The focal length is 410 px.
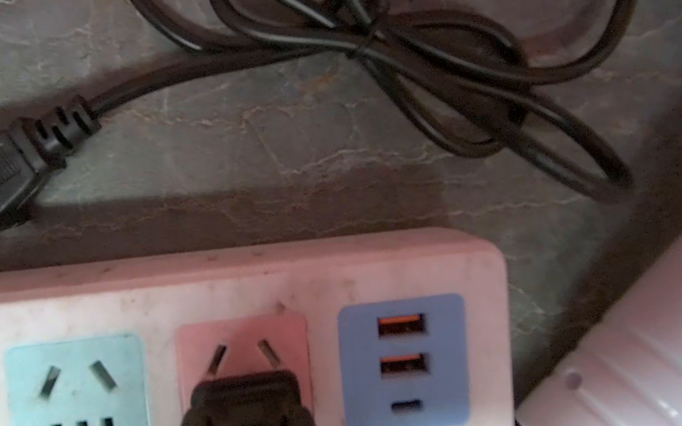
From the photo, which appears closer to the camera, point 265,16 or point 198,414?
point 198,414

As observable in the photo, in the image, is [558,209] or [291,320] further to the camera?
[558,209]

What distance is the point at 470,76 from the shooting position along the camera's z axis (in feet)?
0.44

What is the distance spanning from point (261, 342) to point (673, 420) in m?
0.12

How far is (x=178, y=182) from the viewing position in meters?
0.12

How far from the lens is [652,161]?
0.17 metres

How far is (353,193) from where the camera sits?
141 mm

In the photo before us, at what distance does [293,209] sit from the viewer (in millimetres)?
136

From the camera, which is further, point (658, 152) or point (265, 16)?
point (658, 152)

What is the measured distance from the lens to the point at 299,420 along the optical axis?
88 millimetres

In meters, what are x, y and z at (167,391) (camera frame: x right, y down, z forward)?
(-0.045, 0.042, 0.100)

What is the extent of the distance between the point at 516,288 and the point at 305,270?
0.09 metres

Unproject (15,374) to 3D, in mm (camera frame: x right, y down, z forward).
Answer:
(-80, 38, 89)

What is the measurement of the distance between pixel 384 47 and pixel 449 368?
0.269 feet

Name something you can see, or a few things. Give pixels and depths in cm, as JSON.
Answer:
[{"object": "pink socket", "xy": [242, 351], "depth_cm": 10.4}, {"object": "black plug", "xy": [244, 391], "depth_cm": 9.8}]

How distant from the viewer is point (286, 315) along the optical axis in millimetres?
107

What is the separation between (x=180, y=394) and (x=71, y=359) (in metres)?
0.03

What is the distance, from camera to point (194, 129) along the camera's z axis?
4.89 inches
